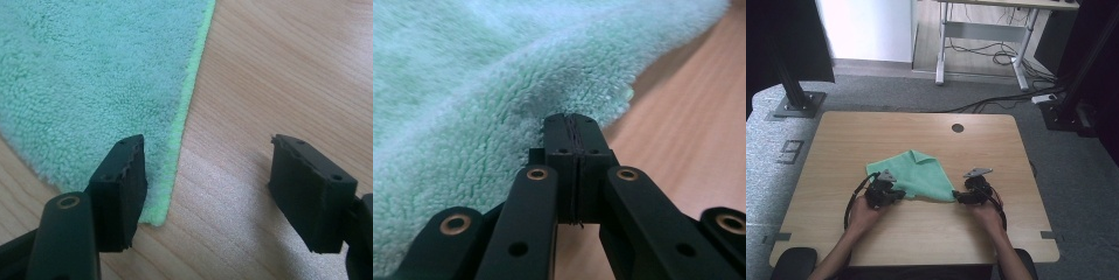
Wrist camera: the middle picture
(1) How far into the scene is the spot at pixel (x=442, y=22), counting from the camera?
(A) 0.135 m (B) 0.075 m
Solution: A
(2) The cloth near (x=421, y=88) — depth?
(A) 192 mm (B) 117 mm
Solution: B
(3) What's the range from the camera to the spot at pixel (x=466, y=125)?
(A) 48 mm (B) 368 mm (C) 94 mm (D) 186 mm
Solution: C
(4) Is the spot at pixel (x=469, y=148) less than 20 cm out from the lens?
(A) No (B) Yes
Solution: B
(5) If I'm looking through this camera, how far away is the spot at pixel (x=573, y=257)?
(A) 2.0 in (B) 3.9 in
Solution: B
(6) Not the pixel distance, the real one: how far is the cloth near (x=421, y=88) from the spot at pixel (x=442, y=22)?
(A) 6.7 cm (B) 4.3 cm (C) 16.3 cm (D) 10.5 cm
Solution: B
